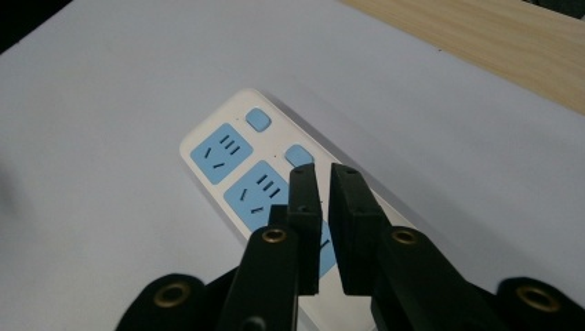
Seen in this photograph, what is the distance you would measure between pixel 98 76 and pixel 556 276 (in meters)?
0.399

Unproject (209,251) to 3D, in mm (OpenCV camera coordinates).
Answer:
(-56, 59, 203)

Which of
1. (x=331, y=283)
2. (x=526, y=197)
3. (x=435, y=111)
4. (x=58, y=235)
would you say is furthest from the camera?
(x=58, y=235)

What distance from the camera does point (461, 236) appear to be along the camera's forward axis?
6.79 inches

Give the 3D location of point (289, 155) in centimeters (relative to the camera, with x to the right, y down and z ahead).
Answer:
(-0.2, -0.6, 18.5)

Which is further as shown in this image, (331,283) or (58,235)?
(58,235)

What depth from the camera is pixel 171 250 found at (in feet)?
0.688

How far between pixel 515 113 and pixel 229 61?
225 mm

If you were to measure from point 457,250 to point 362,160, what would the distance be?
78 millimetres

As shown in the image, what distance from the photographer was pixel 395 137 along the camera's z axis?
0.677 ft

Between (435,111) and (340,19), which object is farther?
(340,19)

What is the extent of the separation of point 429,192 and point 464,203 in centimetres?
2.0

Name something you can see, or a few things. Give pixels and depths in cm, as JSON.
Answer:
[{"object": "power strip", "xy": [228, 156], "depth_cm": 19.5}]

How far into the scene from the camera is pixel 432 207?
0.599 feet

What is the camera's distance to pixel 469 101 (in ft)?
0.668

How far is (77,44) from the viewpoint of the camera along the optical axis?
33.8cm

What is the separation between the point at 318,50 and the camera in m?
0.253

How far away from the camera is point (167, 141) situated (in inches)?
9.87
